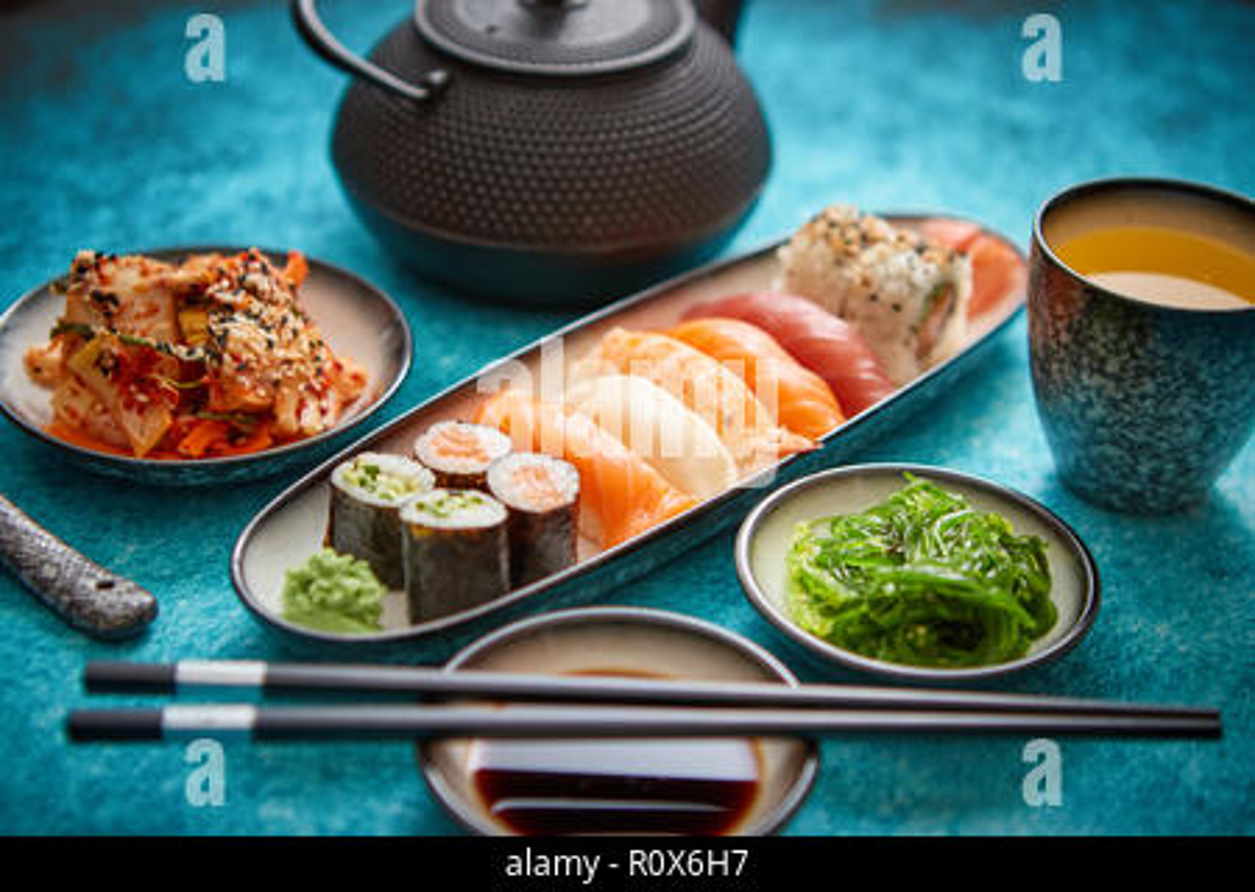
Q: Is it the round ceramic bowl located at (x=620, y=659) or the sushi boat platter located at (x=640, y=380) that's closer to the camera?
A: the round ceramic bowl
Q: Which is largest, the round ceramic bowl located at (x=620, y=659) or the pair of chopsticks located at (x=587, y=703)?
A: the pair of chopsticks
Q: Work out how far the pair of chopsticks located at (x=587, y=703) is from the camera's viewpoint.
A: 38.8 cm
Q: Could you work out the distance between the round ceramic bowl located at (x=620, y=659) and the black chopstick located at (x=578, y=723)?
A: 4.3 cm
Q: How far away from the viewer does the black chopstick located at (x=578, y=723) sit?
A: 36.9 cm
